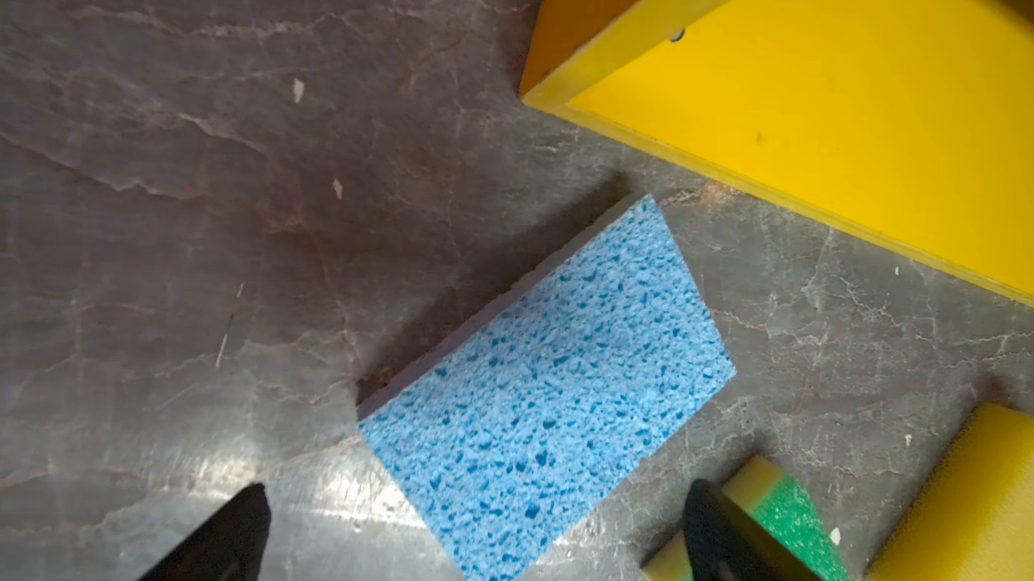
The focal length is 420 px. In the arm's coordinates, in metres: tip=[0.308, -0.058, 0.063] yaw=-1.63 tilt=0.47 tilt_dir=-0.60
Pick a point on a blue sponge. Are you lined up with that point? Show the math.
Blue sponge: pixel (507, 431)
Going straight down, the gripper lands at: (445, 429)
Error right in the picture ≈ 0.021 m
Error up in the picture ≈ -0.004 m
Picture right, in the arm's axes = (cos(yaw), sin(yaw)) = (cos(-1.63), sin(-1.63)) = (-0.059, -0.998)
Picture up, in the arm's axes = (-sin(yaw), cos(yaw)) = (0.998, -0.059)
Move = error right · picture right + error up · picture up = 0.021 · (-0.059, -0.998) + (-0.004) · (0.998, -0.059) = (-0.005, -0.021) m
Goal = tip + move = (0.308, -0.058) + (-0.005, -0.021) = (0.303, -0.079) m
Distance to move = √((-0.005)² + (-0.021)²) = 0.022 m
Lined up (within 0.02 m)? 0.022 ≥ 0.02, so no
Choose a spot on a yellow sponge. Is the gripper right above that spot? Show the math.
Yellow sponge: pixel (969, 571)
Going straight down, the gripper lands at: (445, 429)
Error right in the picture ≈ 0.232 m
Error up in the picture ≈ -0.082 m
Picture right, in the arm's axes = (cos(yaw), sin(yaw)) = (cos(-1.63), sin(-1.63)) = (-0.059, -0.998)
Picture up, in the arm's axes = (-sin(yaw), cos(yaw)) = (0.998, -0.059)
Move = error right · picture right + error up · picture up = 0.232 · (-0.059, -0.998) + (-0.082) · (0.998, -0.059) = (-0.096, -0.227) m
Goal = tip + move = (0.308, -0.058) + (-0.096, -0.227) = (0.212, -0.285) m
Distance to move = √((-0.096)² + (-0.227)²) = 0.246 m
Lined up (within 0.02 m)? 0.246 ≥ 0.02, so no
